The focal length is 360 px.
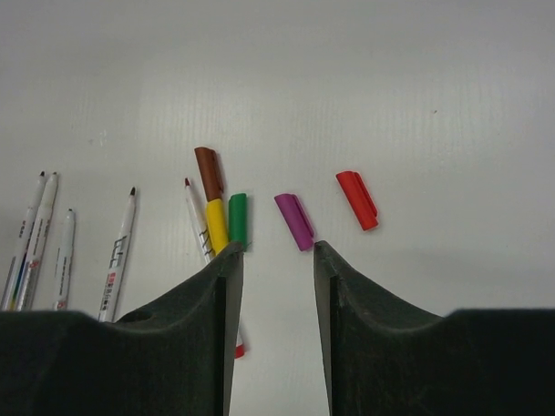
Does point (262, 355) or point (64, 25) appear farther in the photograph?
point (64, 25)

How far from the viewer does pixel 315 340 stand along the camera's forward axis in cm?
24.0

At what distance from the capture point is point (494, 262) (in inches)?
8.55

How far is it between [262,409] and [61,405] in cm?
24.2

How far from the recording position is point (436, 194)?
229 millimetres

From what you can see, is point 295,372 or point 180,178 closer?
point 295,372

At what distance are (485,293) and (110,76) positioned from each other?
0.328m

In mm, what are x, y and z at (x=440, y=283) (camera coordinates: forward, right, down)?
(224, 103, 48)

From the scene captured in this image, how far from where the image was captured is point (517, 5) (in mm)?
228

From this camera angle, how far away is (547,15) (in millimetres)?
223

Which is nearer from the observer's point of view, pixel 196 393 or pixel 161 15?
pixel 196 393

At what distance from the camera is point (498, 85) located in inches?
8.90

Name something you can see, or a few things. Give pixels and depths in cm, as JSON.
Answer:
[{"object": "red cap", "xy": [357, 199], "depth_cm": 23.4}, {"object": "magenta cap", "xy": [293, 220], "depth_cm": 24.3}, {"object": "yellow cap", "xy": [216, 224], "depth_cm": 25.7}, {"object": "green cap", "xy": [237, 218], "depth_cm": 25.3}, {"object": "brown cap", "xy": [209, 172], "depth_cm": 26.2}]

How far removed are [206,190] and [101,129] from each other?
116 mm

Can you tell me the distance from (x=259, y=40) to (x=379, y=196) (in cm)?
14.9

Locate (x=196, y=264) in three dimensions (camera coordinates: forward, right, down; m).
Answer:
(0.267, -0.060, 0.042)

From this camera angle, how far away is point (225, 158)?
269mm

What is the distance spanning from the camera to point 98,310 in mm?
284
